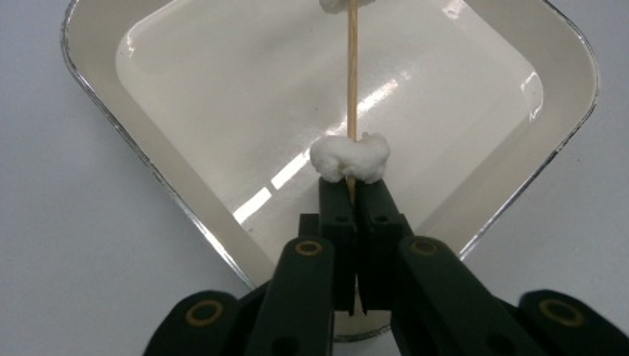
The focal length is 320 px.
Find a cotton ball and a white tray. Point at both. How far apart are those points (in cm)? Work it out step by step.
Cotton ball: pixel (343, 157), depth ≈ 8.5 cm
White tray: pixel (211, 76), depth ≈ 12.3 cm
Difference in the image plane ≈ 5.8 cm
Depth difference = 12.3 − 8.5 = 3.8 cm
Total distance = √(difference in the image plane² + depth difference²) = √(5.8² + 3.8²) = 6.9 cm
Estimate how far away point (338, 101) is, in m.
0.12
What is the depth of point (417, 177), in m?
0.12
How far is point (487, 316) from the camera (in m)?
0.05
